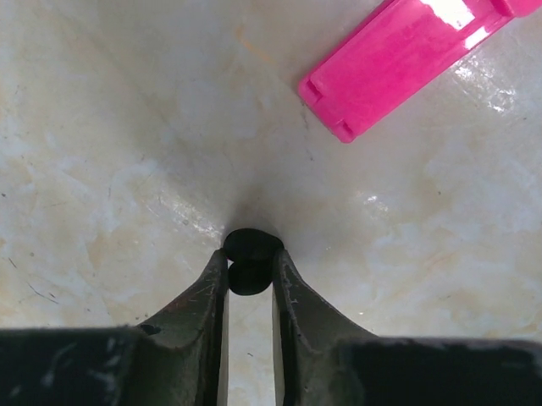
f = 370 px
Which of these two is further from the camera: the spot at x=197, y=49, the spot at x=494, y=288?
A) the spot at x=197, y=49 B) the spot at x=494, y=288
B
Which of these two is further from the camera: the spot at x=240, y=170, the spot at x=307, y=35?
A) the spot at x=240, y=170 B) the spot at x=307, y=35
A
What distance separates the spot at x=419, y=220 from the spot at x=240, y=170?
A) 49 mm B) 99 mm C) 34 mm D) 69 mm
D
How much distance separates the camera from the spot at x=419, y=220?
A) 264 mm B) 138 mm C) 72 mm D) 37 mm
B
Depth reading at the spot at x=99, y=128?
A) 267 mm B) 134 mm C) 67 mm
B
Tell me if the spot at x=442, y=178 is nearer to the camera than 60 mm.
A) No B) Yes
A
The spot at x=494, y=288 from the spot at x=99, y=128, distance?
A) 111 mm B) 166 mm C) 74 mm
B
